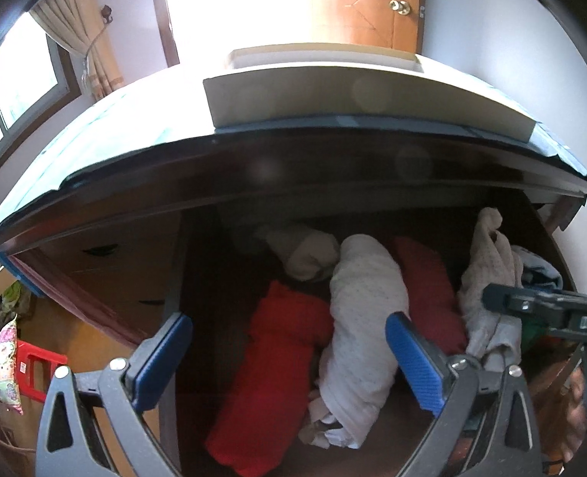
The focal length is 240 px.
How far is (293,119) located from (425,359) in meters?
0.133

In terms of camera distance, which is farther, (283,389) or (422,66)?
(422,66)

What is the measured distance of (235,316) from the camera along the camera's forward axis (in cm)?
22.0

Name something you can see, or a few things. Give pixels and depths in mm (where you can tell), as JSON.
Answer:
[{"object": "open wooden drawer", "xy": [202, 254], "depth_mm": 219}, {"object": "red stool", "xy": [37, 365]}, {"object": "beige garment", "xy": [489, 268]}, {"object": "red roll", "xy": [271, 384], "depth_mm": 146}, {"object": "white dotted roll", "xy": [360, 330], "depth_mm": 156}]

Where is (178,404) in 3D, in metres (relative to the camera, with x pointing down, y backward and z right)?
(0.116, -0.123, -0.081)

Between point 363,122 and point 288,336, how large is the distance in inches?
6.19

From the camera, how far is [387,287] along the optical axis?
0.172 m

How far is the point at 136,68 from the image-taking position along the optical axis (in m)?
0.790

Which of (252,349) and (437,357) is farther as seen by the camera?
(252,349)

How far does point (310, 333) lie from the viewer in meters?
0.176

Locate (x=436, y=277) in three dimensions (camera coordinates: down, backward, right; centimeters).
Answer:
(3.5, -19.1, 13.3)

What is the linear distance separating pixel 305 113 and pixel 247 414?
0.642 ft

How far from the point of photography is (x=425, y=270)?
0.197m

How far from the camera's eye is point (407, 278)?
0.195 m

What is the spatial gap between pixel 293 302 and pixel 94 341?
4.427ft

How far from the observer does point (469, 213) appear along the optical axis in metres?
0.290

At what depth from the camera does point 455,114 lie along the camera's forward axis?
0.128 metres

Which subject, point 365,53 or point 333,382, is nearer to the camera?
point 333,382
